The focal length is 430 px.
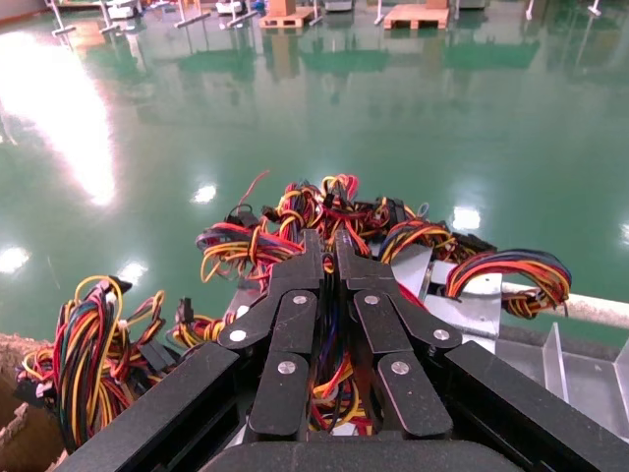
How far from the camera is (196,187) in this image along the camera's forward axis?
2.352m

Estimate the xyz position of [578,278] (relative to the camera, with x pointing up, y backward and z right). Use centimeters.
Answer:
(-16.8, -170.6, 103.4)

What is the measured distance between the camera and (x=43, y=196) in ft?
7.618

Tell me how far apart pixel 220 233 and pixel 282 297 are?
272 millimetres

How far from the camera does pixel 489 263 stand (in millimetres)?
382

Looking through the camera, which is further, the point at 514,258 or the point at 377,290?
the point at 514,258

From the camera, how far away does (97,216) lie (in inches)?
84.85

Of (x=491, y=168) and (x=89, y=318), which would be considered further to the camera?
(x=491, y=168)

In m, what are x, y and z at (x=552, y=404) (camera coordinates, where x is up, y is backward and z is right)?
(-0.031, -0.079, 0.043)

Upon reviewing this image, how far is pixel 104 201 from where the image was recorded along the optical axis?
2.268m

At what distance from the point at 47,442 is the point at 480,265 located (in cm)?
42.6

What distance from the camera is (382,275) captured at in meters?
0.128

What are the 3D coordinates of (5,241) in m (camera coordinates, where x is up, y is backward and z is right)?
(-0.026, -1.997, -1.490)

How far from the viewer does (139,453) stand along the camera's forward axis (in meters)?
0.068

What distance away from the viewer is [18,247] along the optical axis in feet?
6.420

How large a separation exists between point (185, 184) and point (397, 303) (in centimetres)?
240.7

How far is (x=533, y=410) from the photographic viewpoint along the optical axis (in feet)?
0.254

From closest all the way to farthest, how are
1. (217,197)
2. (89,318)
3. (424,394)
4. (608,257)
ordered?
(424,394)
(89,318)
(608,257)
(217,197)

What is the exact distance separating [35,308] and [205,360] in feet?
6.290

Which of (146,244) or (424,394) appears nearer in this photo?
(424,394)

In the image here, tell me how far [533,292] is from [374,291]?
1.247 feet

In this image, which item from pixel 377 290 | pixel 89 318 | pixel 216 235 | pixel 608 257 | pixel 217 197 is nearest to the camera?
pixel 377 290

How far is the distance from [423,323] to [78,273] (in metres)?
2.008
